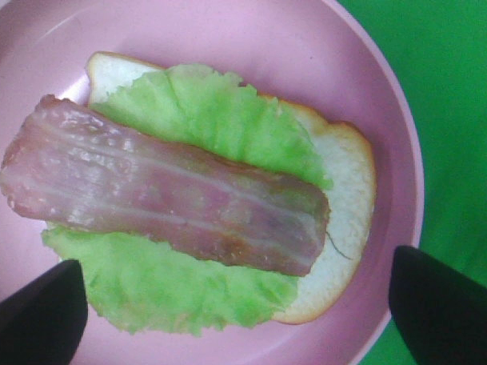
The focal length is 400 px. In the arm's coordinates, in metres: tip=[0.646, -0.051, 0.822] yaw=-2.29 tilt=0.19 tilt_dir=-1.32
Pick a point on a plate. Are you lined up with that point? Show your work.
Plate: pixel (305, 52)
Going straight down, the gripper lands at: (216, 227)
Gap right in the picture ≈ 0.041 m
Gap up in the picture ≈ 0.073 m
Picture right, in the arm's axes = (cos(yaw), sin(yaw)) = (cos(-2.29), sin(-2.29)) = (-0.659, -0.752)
Picture up, in the arm's axes = (-sin(yaw), cos(yaw)) = (0.752, -0.659)
Move = gap right · picture right + gap up · picture up = 0.041 · (-0.659, -0.752) + 0.073 · (0.752, -0.659) = (0.028, -0.079) m
Goal = tip + move = (0.646, -0.051) + (0.028, -0.079) = (0.674, -0.130) m
Distance to move = √(0.028² + (-0.079)²) = 0.084 m
Lined up (within 0.02 m)? 0.084 ≥ 0.02, so no
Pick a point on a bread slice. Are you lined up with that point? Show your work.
Bread slice: pixel (344, 148)
Going straight down, the gripper lands at: (216, 227)
Gap right in the picture ≈ 0.057 m
Gap up in the picture ≈ 0.032 m
Picture right, in the arm's axes = (cos(yaw), sin(yaw)) = (cos(-2.29), sin(-2.29)) = (-0.659, -0.752)
Picture up, in the arm's axes = (-sin(yaw), cos(yaw)) = (0.752, -0.659)
Move = gap right · picture right + gap up · picture up = 0.057 · (-0.659, -0.752) + 0.032 · (0.752, -0.659) = (-0.013, -0.064) m
Goal = tip + move = (0.646, -0.051) + (-0.013, -0.064) = (0.633, -0.115) m
Distance to move = √((-0.013)² + (-0.064)²) = 0.065 m
Lined up (within 0.02 m)? 0.065 ≥ 0.02, so no
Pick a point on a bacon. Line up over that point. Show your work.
Bacon: pixel (81, 171)
Going straight down, the gripper lands at: (216, 227)
Gap right in the picture ≈ -0.053 m
Gap up in the picture ≈ 0.024 m
Picture right, in the arm's axes = (cos(yaw), sin(yaw)) = (cos(-2.29), sin(-2.29)) = (-0.659, -0.752)
Picture up, in the arm's axes = (-sin(yaw), cos(yaw)) = (0.752, -0.659)
Move = gap right · picture right + gap up · picture up = -0.053 · (-0.659, -0.752) + 0.024 · (0.752, -0.659) = (0.053, 0.024) m
Goal = tip + move = (0.646, -0.051) + (0.053, 0.024) = (0.699, -0.027) m
Distance to move = √(0.053² + 0.024²) = 0.058 m
Lined up before moving (within 0.02 m)? 0.058 ≥ 0.02, so no
